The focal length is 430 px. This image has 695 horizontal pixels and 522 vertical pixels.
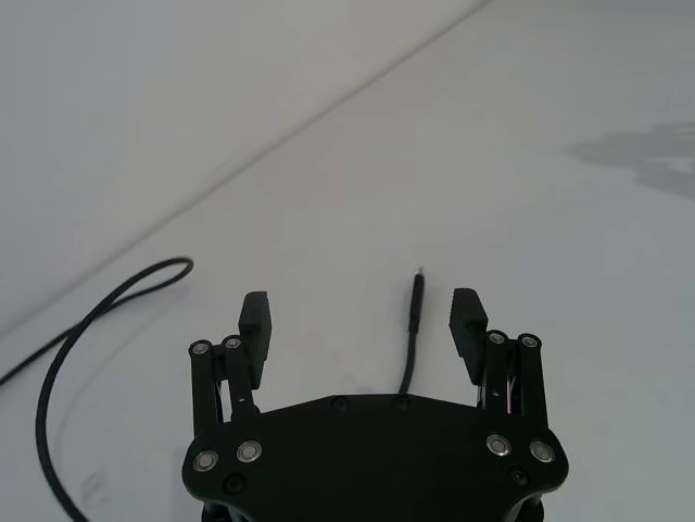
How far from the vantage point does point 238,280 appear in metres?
0.355

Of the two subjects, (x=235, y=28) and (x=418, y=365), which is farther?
(x=235, y=28)

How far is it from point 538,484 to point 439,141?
0.406 m

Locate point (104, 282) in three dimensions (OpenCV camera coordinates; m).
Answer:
(-0.222, 0.018, 0.390)

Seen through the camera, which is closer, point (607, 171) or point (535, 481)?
point (535, 481)

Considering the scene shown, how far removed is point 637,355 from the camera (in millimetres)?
257

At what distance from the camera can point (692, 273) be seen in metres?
0.289

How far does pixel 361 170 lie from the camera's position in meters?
0.437

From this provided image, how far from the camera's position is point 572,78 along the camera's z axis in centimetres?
49.8

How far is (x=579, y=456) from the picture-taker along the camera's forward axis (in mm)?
225

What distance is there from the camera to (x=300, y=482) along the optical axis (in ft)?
0.300

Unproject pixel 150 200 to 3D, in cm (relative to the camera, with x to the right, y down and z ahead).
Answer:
(-19.4, -6.1, 42.0)

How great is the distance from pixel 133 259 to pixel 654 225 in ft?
1.458

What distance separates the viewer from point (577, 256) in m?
0.316

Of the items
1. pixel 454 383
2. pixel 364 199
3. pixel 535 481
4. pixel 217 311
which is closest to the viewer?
pixel 535 481

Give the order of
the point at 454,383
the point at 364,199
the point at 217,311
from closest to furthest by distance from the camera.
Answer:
the point at 454,383 < the point at 217,311 < the point at 364,199

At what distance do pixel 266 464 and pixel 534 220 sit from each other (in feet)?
1.042

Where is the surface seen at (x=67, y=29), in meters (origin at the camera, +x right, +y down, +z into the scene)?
(-0.211, -0.176, 0.321)

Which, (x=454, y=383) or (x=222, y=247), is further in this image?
(x=222, y=247)

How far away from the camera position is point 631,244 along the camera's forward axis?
314 millimetres

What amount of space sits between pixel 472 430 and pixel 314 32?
476mm

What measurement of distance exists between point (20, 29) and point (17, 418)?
0.916 feet

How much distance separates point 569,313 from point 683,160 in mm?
197
